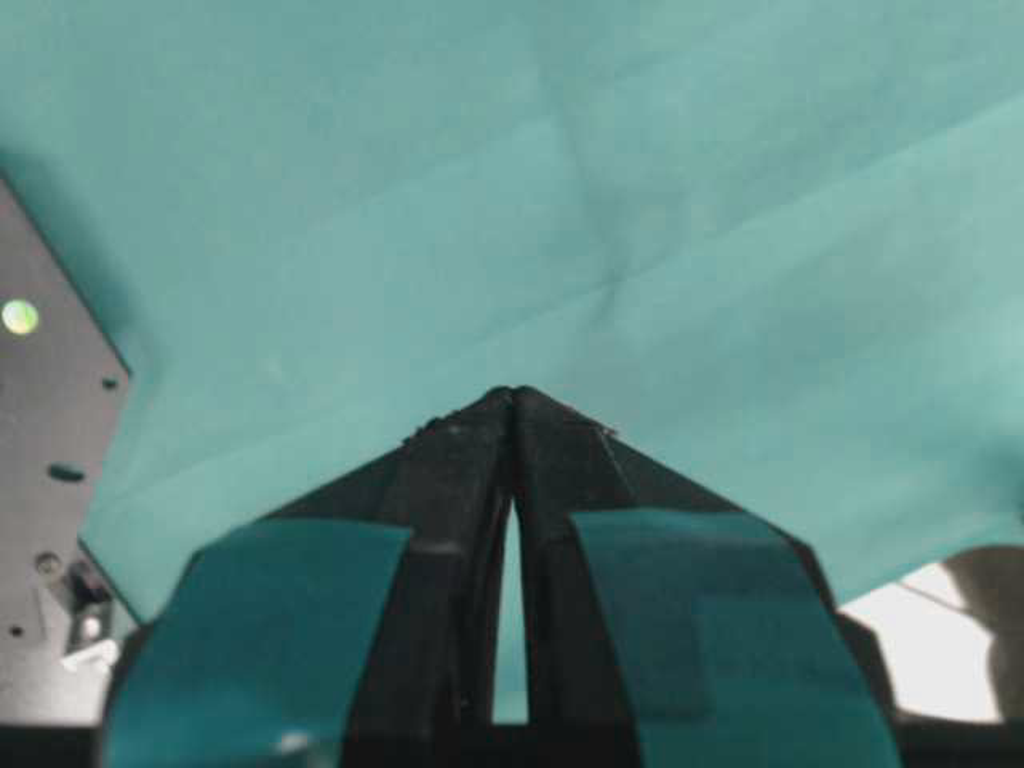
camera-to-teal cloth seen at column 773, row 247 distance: 444 millimetres
